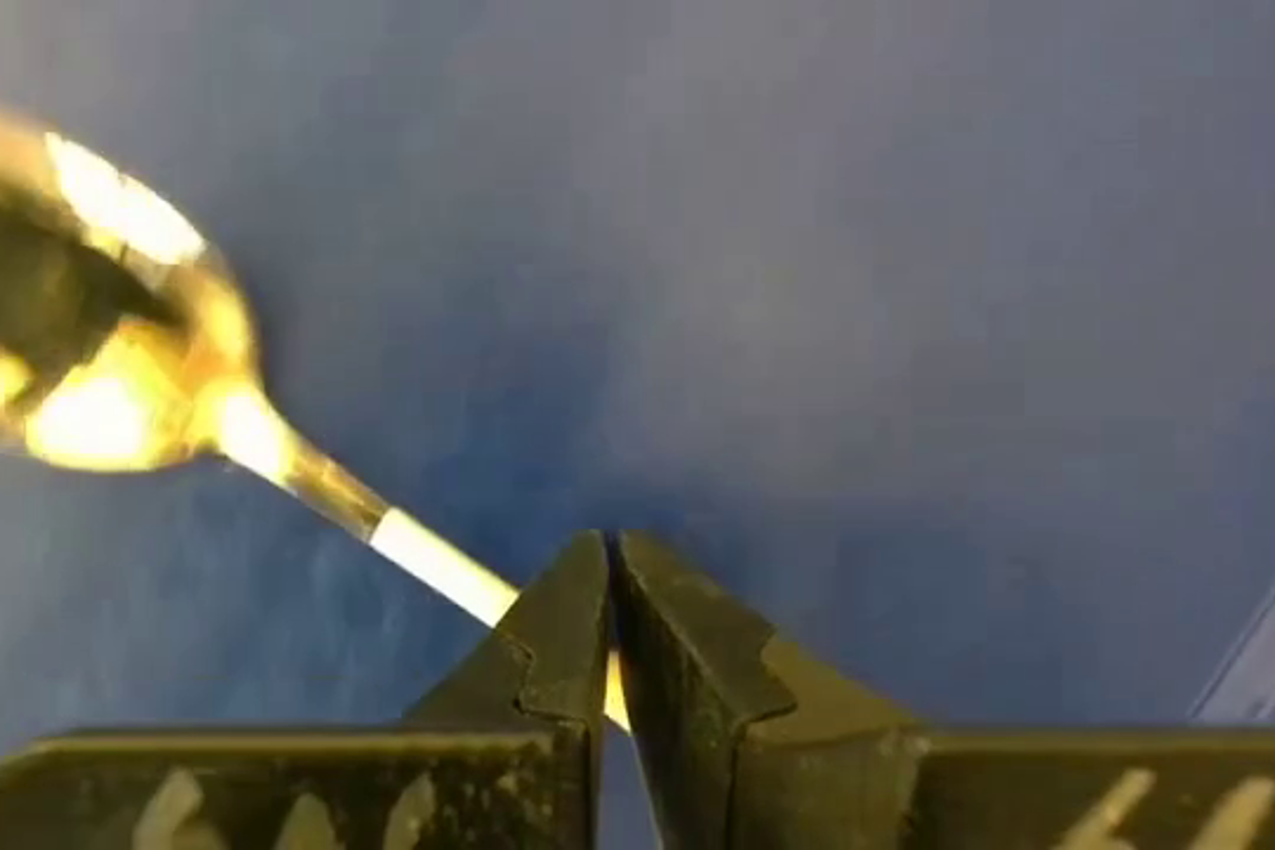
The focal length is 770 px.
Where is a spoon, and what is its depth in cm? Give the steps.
Position in the image: (5, 286)
Endpoints: (107, 471), (193, 229)
Apparent span = √((193 - 107)² + (471 - 229)²) = 257 px
Real span ≈ 3.7 cm
Distance = focal length · real span / apparent span = 770 · 3.7 / 257 = 11.1 cm
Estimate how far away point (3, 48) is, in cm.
10.5
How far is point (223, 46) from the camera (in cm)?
10.6
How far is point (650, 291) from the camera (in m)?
0.111
